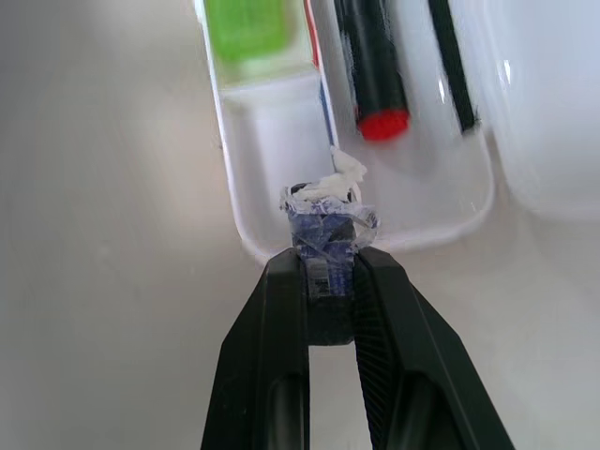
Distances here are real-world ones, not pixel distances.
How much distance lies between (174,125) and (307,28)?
61 millimetres

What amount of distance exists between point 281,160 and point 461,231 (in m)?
0.070

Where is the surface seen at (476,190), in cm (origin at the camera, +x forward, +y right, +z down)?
(13.1, 6.5, -1.2)

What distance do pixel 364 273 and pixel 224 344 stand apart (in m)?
0.032

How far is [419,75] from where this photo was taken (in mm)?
137

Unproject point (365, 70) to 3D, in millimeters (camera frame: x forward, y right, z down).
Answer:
(131, 25, -55)

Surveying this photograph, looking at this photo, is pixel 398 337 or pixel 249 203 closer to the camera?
pixel 398 337

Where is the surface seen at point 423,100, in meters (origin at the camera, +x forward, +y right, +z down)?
(0.136, 0.047, -0.046)

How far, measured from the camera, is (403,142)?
13.8cm

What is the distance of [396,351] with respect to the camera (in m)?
0.062

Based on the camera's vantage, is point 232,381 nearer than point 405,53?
Yes

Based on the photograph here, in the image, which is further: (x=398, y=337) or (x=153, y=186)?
(x=153, y=186)

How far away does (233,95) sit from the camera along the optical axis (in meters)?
0.138

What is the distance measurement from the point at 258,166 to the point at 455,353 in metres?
0.096

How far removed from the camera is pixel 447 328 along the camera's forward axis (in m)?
0.067

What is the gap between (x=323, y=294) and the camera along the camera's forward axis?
0.087 meters

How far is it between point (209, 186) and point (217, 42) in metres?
0.053

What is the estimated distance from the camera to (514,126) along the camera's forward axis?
129mm

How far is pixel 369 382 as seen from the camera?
7.2 cm

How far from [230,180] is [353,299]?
7.3 cm

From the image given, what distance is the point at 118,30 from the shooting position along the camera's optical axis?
5.72 inches
